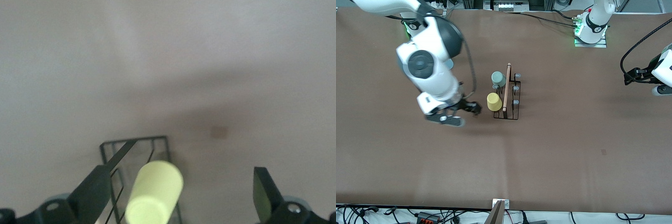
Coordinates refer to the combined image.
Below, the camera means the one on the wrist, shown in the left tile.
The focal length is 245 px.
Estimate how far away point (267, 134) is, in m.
0.44
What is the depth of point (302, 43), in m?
0.41
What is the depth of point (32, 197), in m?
0.51
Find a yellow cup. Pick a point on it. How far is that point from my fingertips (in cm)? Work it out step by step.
Where the fingertips would meet: at (183, 171), depth ≈ 16.4 cm
Yellow cup: at (154, 195), depth ≈ 27.9 cm
Ahead = object depth - fingertip depth = 27.9 - 16.4 = 11.5 cm
Right of the fingertips ≈ -4.1 cm
Down from the fingertips ≈ 7.0 cm
Straight-line distance = √(ahead² + right² + down²) = √(11.5² + (-4.1)² + 7.0²) = 14.1 cm
